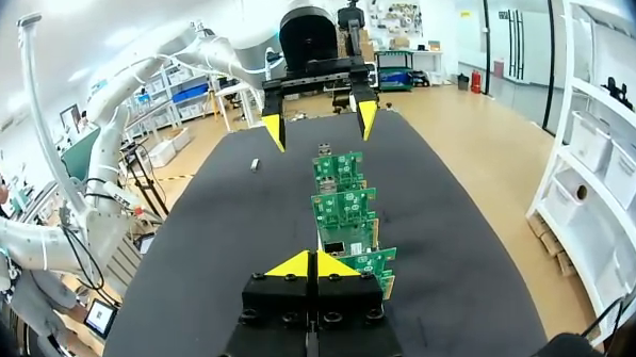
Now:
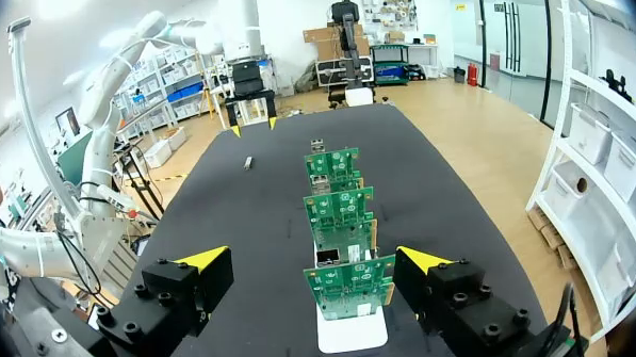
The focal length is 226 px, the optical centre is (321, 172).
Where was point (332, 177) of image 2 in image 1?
[338, 179]
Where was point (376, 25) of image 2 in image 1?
[381, 31]
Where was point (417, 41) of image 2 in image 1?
[421, 47]
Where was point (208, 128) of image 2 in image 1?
[212, 129]
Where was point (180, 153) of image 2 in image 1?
[184, 154]
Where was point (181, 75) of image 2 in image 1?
[187, 76]
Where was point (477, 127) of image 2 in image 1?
[480, 134]
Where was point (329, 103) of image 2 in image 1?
[333, 108]
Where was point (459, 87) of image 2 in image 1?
[463, 94]
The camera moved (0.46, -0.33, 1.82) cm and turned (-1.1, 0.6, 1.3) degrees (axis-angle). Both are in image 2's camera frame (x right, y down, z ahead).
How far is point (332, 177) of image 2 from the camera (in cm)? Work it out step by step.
Match in image 1: (338, 179)
Lens distortion: small
Corrected for the turn = (338, 179) rotated by (1.1, -0.6, -1.3) degrees = (336, 174)
Shift in x = 336 - 332 = 4 px, too small to triangulate
Depth by eye ≈ 28.4 cm
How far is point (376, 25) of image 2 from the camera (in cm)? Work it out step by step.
Match in image 1: (381, 31)
Lens distortion: too large to triangulate
Depth by eye ≈ 352.9 cm
